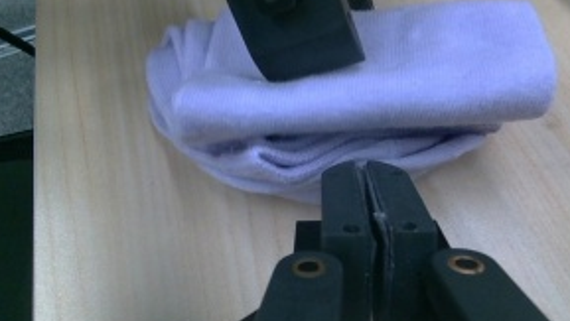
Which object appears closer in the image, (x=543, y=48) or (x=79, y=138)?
(x=543, y=48)

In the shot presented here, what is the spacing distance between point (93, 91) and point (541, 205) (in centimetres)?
14.5

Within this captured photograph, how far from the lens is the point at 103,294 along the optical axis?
114mm

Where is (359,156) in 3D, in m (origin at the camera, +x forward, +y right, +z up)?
(0.100, 0.018, 0.001)

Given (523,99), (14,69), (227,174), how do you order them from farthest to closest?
(14,69) → (227,174) → (523,99)

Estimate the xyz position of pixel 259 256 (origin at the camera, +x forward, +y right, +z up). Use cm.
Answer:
(11.2, -0.6, -2.5)

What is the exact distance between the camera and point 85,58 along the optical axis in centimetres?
16.4

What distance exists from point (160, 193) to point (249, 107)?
0.147ft

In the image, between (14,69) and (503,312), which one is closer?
(503,312)

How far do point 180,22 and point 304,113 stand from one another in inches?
3.55

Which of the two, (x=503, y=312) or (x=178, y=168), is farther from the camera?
(x=178, y=168)

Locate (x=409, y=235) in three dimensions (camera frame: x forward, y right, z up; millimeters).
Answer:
(63, 19, -11)

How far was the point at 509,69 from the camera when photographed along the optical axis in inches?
3.60

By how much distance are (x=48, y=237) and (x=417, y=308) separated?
0.107 m

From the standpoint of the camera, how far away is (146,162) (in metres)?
0.134

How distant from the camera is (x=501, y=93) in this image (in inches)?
3.57

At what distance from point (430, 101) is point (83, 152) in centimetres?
10.7

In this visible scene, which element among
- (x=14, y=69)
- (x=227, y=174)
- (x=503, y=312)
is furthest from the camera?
(x=14, y=69)

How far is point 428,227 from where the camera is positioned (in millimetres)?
64

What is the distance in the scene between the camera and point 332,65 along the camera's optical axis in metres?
0.100

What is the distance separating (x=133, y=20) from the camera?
0.560 feet

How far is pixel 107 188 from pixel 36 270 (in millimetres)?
28

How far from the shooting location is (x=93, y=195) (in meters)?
0.131
